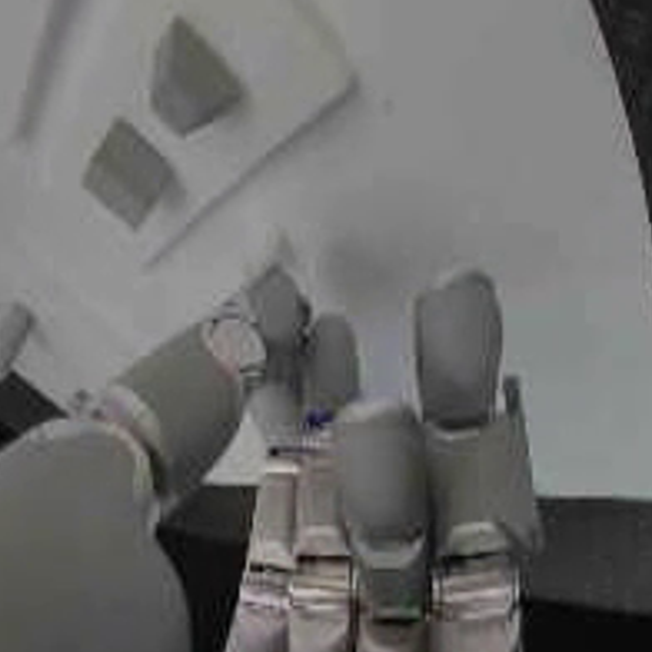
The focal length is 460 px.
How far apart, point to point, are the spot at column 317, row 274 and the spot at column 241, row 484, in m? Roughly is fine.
Best guess: 0.23 meters.
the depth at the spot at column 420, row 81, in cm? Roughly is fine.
Its depth is about 11 centimeters.
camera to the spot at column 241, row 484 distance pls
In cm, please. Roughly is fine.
About 35 centimeters.
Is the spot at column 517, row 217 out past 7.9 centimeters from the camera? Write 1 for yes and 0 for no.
1
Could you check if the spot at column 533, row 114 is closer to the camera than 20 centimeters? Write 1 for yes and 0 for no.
1
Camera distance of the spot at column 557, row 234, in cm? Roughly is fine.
It's roughly 12 centimeters from the lens.
